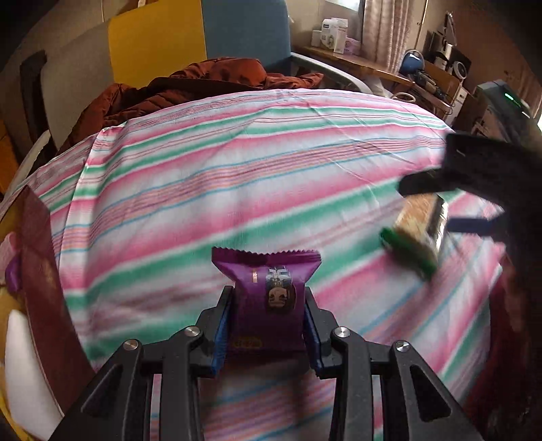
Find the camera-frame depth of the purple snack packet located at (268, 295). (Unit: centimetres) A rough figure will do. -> Approximately 9 cm.
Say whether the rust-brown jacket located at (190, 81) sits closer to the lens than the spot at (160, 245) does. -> No.
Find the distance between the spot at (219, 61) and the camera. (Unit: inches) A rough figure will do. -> Approximately 14 in.
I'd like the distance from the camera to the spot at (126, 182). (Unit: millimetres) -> Approximately 176 mm.
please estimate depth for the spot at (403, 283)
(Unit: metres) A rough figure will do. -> Approximately 0.13 m.
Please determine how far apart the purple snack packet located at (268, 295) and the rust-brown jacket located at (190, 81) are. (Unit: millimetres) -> Approximately 467 mm.
